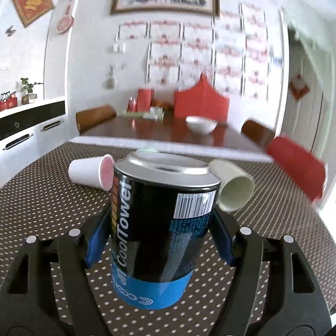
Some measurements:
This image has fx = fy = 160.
1. Please tell me the depth of the black cup at pixel [162, 222] as seen from the camera. Use millimetres.
69
2. how far is the black cup at pixel [162, 222] from pixel [191, 150] in real life
Use millimetres.
497
3. Identify whichever of pixel [136, 126] and pixel [175, 70] lies farther from the camera.
pixel [175, 70]
